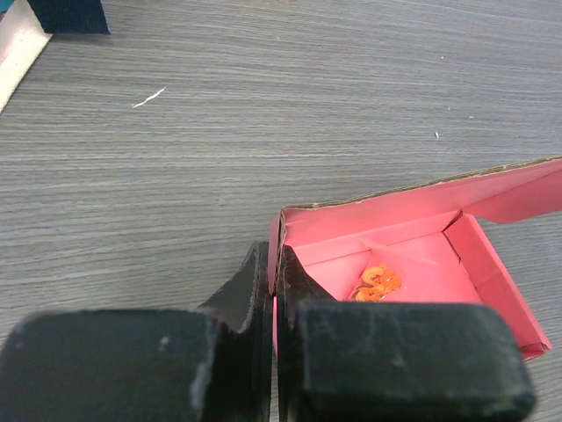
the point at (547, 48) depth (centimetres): 36
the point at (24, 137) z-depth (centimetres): 19
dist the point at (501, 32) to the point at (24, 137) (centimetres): 43
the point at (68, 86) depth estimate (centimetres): 21
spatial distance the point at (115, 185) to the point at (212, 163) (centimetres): 6
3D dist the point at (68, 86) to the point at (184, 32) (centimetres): 9
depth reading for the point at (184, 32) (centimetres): 25
